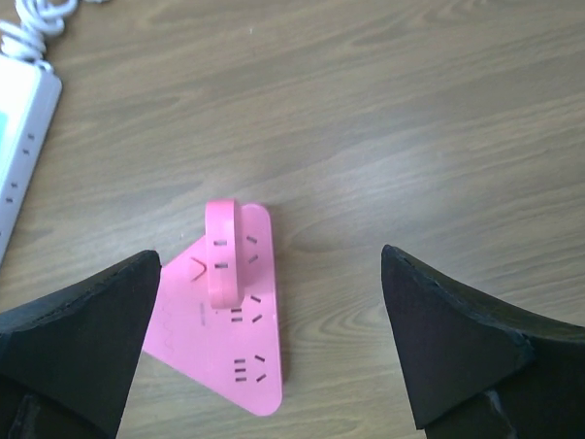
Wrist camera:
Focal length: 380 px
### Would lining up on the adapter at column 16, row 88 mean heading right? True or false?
false

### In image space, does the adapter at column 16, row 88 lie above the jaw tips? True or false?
True.

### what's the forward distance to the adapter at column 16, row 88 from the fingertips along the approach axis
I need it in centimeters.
About 18.3 cm, forward only.

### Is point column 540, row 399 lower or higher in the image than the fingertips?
Point column 540, row 399 is lower in the image.

